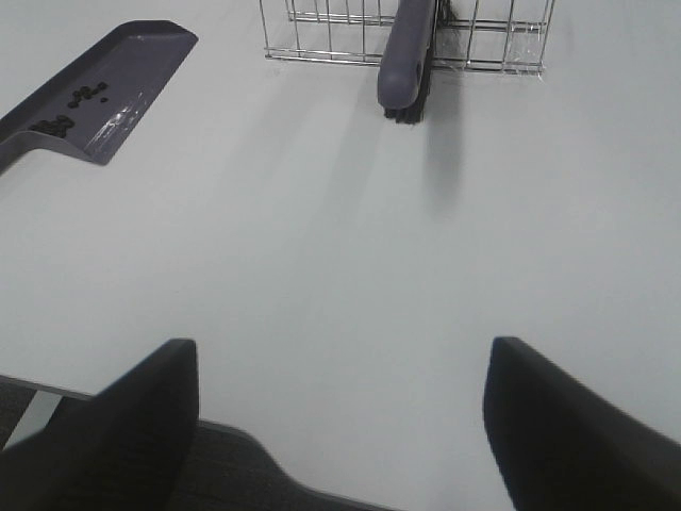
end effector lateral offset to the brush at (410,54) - 0.051 metres to the right
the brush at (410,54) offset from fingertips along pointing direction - 0.268 metres
